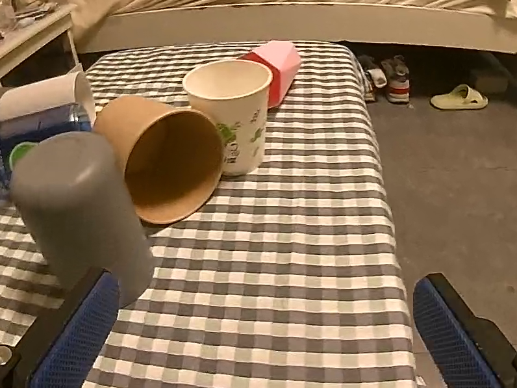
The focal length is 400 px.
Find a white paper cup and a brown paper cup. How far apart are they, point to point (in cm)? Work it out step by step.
White paper cup: at (233, 115), depth ~ 30.0 cm
Brown paper cup: at (168, 150), depth ~ 35.0 cm
Gap across the image ~ 6.7 cm
Depth gap = 35.0 - 30.0 = 5.0 cm
Distance = sqrt(gap across the image**2 + depth gap**2) = sqrt(6.7**2 + 5.0**2) = 8.4 cm
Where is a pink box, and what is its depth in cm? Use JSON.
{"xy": [280, 56], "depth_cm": 41.8}
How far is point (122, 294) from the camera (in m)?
0.234
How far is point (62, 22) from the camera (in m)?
1.199
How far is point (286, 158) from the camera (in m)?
0.359
